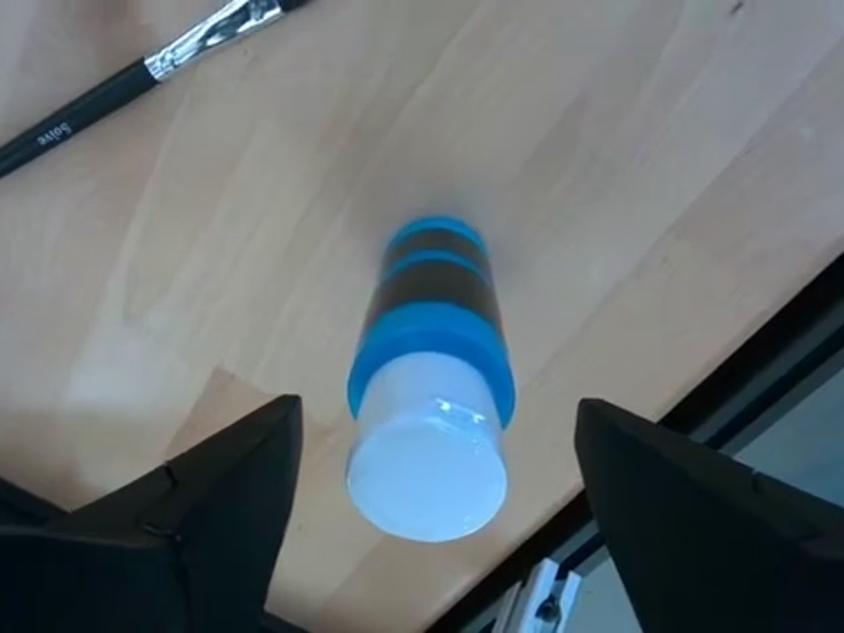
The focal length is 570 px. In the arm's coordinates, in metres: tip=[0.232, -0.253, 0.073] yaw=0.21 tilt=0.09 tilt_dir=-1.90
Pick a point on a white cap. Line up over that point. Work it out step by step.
White cap: at (429, 400)
Going straight down, the gripper lands at: (437, 421)
Offset right in the picture: about -0.002 m
Offset up in the picture: about 0.014 m
Picture right, in the arm's axes = (cos(yaw), sin(yaw)) = (cos(0.21), sin(0.21)) = (0.978, 0.208)
Picture up, in the arm's axes = (-sin(yaw), cos(yaw)) = (-0.208, 0.978)
Move = offset right * picture right + offset up * picture up = -0.002 * (0.978, 0.208) + 0.014 * (-0.208, 0.978) = (-0.005, 0.013) m
Goal = tip + move = (0.232, -0.253) + (-0.005, 0.013) = (0.227, -0.240) m
Length of the move = sqrt((-0.005)^2 + 0.013^2) = 0.014 m
Already lined up (within 0.02 m)? 0.014 < 0.02, so yes
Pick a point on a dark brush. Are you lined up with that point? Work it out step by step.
Dark brush: at (118, 94)
Going straight down, the gripper lands at: (437, 421)
Offset right in the picture: about -0.091 m
Offset up in the picture: about 0.056 m
Picture right, in the arm's axes = (cos(yaw), sin(yaw)) = (cos(0.21), sin(0.21)) = (0.978, 0.208)
Picture up, in the arm's axes = (-sin(yaw), cos(yaw)) = (-0.208, 0.978)
Move = offset right * picture right + offset up * picture up = -0.091 * (0.978, 0.208) + 0.056 * (-0.208, 0.978) = (-0.101, 0.036) m
Goal = tip + move = (0.232, -0.253) + (-0.101, 0.036) = (0.131, -0.217) m
Length of the move = sqrt((-0.101)^2 + 0.036^2) = 0.107 m
Lined up (within 0.02 m)? 0.107 >= 0.02, so no
